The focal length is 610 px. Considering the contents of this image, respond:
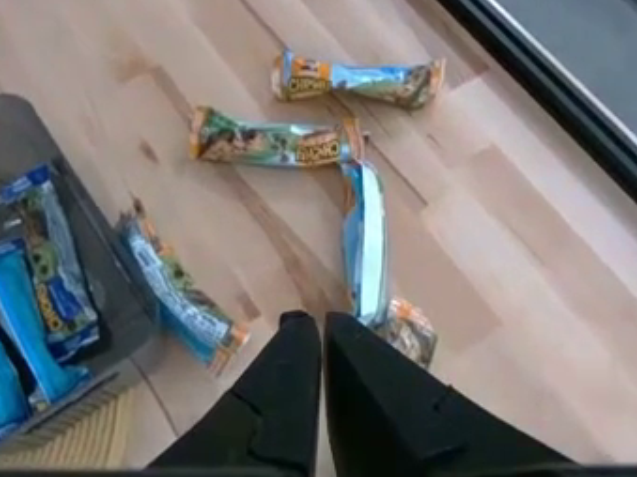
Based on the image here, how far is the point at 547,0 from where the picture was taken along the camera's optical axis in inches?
66.06

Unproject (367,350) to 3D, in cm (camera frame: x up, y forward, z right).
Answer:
(-1.6, 8.9, 0.7)

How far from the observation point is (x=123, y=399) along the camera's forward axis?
38.3 centimetres

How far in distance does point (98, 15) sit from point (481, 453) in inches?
20.96

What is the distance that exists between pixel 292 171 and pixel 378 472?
15.34 inches

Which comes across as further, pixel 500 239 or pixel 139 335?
pixel 500 239

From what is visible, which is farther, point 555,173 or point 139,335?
point 555,173

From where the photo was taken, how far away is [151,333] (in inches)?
13.66

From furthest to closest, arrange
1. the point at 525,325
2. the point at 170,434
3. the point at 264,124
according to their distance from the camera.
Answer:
the point at 264,124 → the point at 525,325 → the point at 170,434

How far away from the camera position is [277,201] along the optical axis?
0.446 metres

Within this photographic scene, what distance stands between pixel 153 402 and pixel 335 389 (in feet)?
1.056

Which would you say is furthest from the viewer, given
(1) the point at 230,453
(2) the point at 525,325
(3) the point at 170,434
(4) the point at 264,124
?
(4) the point at 264,124

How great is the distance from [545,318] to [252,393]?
385mm

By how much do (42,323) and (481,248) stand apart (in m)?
0.299

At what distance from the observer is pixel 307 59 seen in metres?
0.498

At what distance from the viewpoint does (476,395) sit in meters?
0.399

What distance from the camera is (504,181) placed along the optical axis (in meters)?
0.462

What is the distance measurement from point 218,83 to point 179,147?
0.065 meters

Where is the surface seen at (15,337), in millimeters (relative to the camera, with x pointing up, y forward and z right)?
(-61, 362, -186)

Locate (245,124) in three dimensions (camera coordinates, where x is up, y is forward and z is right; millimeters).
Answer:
(85, 457, -55)

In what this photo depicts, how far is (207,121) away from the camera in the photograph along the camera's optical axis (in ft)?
1.455

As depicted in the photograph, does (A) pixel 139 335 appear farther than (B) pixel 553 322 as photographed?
No

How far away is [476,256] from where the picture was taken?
43.7cm
